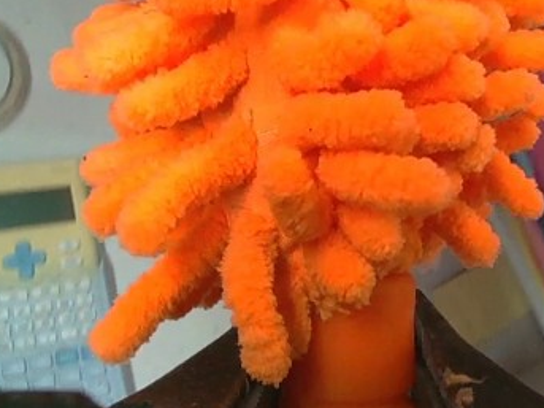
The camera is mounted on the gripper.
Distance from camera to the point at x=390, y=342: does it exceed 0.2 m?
nope
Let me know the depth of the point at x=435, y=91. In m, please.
I'd say 0.088 m.
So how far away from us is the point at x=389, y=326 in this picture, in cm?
9.8 cm or so.
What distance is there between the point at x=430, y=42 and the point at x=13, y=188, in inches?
That's roughly 13.6 in.
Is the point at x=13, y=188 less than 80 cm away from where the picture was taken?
yep
